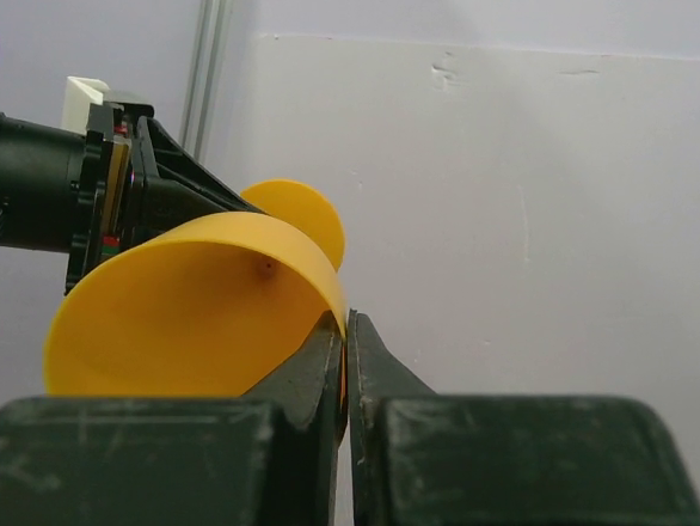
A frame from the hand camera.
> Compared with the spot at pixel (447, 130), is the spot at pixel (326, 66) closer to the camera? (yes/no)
no
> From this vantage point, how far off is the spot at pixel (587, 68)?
36.1 centimetres
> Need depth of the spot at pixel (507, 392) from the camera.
39.9 centimetres
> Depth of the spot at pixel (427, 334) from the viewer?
44.8 centimetres
